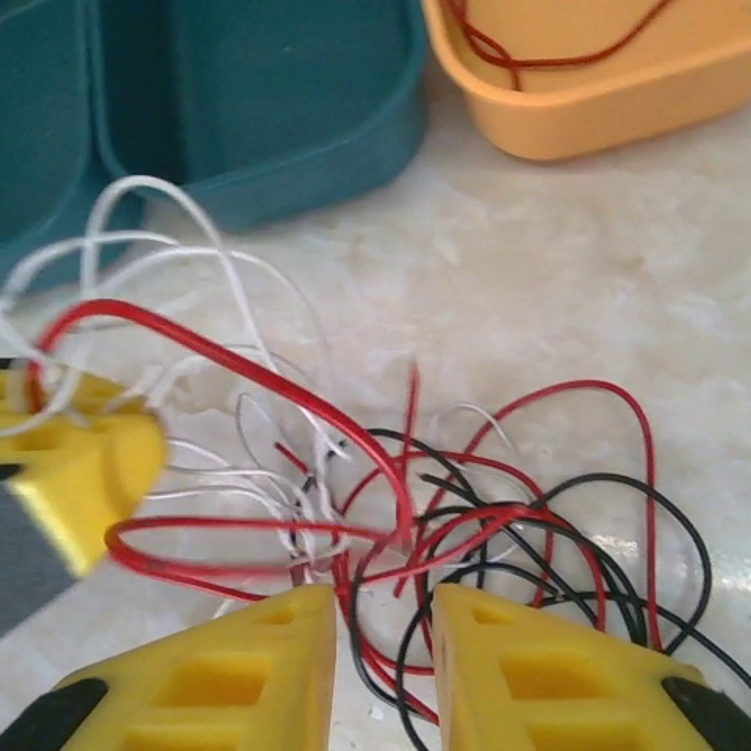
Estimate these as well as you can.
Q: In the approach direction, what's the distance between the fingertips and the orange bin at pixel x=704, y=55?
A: 18.7 centimetres
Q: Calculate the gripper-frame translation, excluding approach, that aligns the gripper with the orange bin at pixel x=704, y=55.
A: right by 12.1 centimetres; up by 8.3 centimetres
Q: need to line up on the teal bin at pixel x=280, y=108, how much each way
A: left by 5.6 centimetres; up by 6.1 centimetres
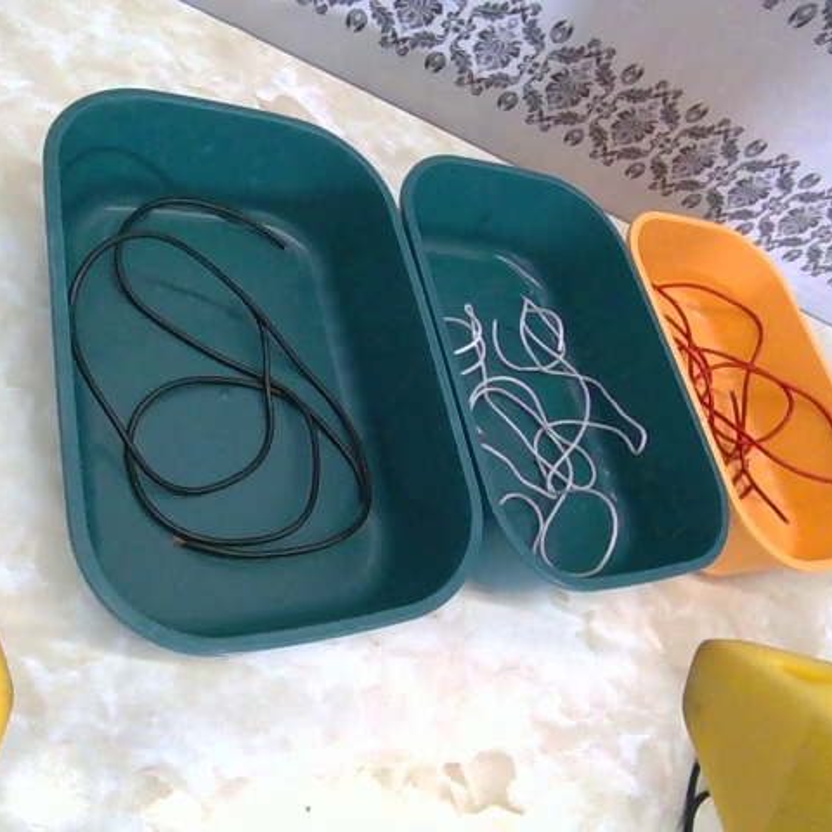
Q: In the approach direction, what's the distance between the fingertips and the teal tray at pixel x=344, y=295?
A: 29.6 centimetres
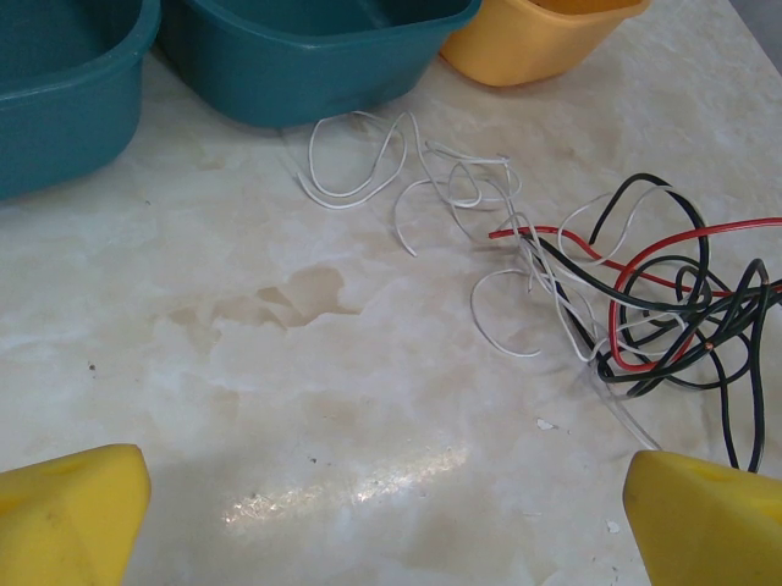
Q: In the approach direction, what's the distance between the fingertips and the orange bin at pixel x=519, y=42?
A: 24.8 centimetres
